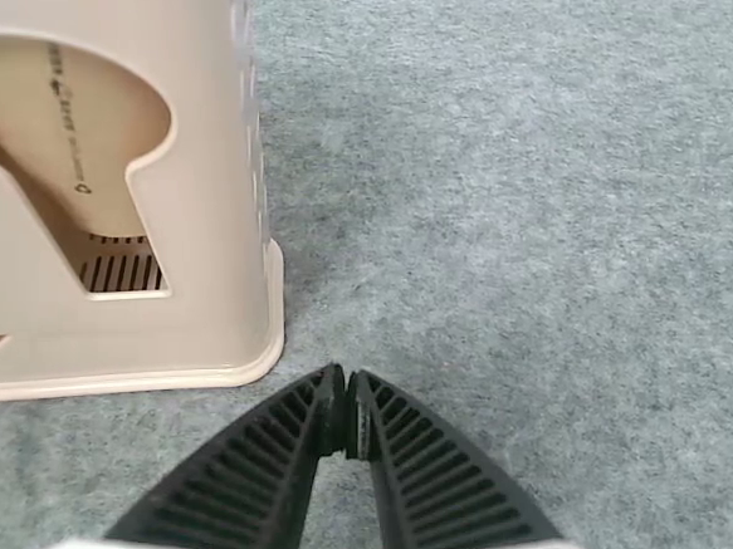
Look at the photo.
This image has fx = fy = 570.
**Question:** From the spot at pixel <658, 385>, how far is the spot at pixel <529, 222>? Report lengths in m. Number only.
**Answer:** 0.078

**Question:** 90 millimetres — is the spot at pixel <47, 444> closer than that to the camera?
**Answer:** Nope.

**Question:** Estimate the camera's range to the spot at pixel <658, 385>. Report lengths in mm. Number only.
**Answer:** 195

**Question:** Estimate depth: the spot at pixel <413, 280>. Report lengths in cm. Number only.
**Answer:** 21.9

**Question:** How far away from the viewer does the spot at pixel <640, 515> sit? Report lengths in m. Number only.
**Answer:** 0.172

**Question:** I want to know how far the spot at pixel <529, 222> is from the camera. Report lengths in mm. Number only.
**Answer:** 234

